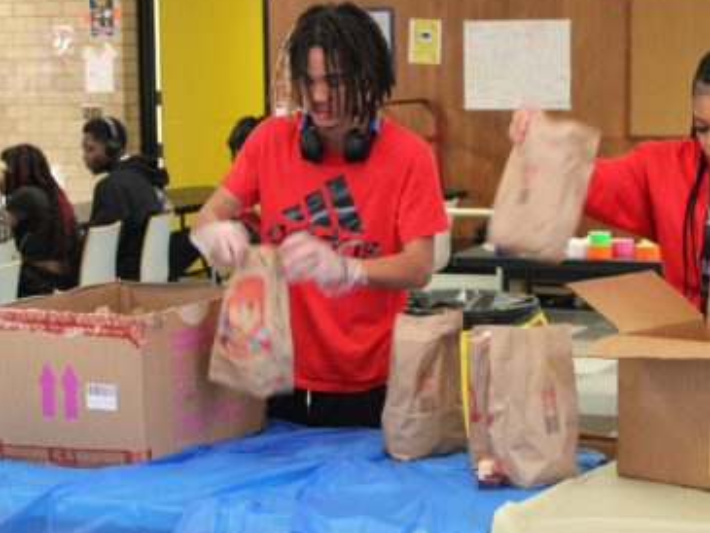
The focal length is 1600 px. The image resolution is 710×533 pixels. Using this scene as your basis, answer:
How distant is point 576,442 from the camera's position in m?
2.93

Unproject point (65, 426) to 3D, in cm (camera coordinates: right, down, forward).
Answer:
(-56, 31, 311)

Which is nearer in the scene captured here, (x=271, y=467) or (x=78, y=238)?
(x=271, y=467)

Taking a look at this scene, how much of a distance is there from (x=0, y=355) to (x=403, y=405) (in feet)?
2.65

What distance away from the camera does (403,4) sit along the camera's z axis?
9.71 meters

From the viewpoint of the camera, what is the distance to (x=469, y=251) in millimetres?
7385

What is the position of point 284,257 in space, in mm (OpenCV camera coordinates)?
(-127, -16, 2921)

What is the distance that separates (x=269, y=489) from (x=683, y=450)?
29.4 inches

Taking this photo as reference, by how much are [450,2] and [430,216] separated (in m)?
6.63

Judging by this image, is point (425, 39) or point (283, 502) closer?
point (283, 502)

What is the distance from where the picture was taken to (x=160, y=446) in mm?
3103

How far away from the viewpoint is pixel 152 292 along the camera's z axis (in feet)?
11.5

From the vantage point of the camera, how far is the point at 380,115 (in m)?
3.30

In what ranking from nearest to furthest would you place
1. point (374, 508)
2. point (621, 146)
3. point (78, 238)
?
point (374, 508)
point (78, 238)
point (621, 146)

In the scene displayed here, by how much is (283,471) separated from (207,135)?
8.24 m

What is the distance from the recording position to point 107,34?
10.5m

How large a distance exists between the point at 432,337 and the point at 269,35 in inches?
291

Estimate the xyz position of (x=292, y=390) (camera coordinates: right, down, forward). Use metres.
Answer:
(-0.12, 0.25, 3.23)

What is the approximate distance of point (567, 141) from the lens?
2858mm

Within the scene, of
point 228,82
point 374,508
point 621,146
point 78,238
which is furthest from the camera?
point 228,82

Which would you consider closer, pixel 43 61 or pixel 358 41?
pixel 358 41

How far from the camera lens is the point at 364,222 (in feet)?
10.5

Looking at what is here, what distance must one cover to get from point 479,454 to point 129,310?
1.00 meters
